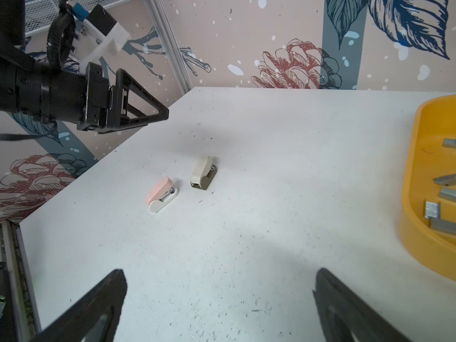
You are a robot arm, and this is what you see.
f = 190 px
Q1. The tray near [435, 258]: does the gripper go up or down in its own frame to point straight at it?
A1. Shift down.

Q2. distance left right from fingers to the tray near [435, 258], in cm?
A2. Around 20.7 centimeters to the right.

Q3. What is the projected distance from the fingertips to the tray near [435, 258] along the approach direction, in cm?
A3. Roughly 6.3 centimeters ahead of the tips.

